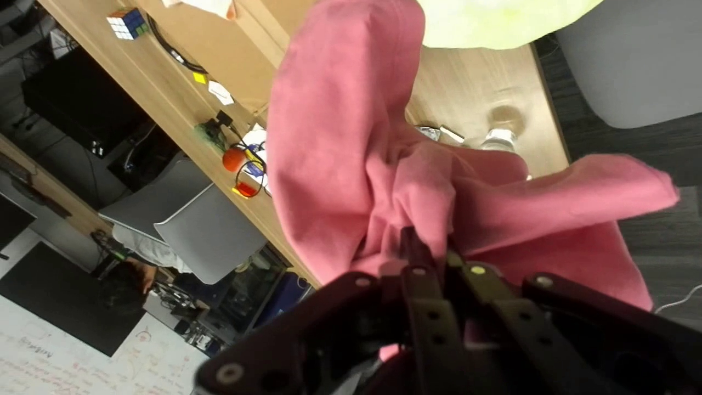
**Question:** What is the depth value of point (137, 86)? (Unit: m)
**Answer:** Around 1.31 m

**Question:** How far apart are point (665, 58) and point (73, 203) in real space, point to point? (Unit: m)
**Answer:** Around 3.01 m

**Question:** If I'm looking through this camera, how far away is point (657, 233)? (Unit: m)
**Answer:** Around 1.63 m

